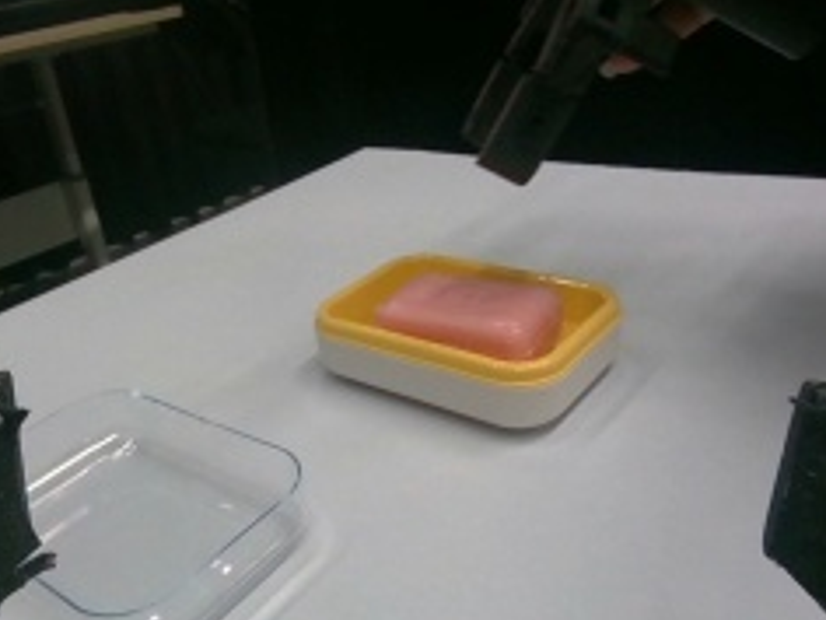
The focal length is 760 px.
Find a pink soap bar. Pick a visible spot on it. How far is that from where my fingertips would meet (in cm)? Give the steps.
Where the fingertips would meet: pixel (390, 429), depth ≈ 11.4 cm
Pink soap bar: pixel (491, 317), depth ≈ 33.6 cm
Ahead = object depth - fingertip depth = 33.6 - 11.4 = 22.2 cm
Right of the fingertips ≈ 6.4 cm
Down from the fingertips ≈ -3.5 cm
Total distance = √(ahead² + right² + down²) = √(22.2² + 6.4² + (-3.5)²) = 23.4 cm
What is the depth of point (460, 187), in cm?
62.7
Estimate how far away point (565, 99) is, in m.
0.299
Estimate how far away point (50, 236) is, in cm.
191.8
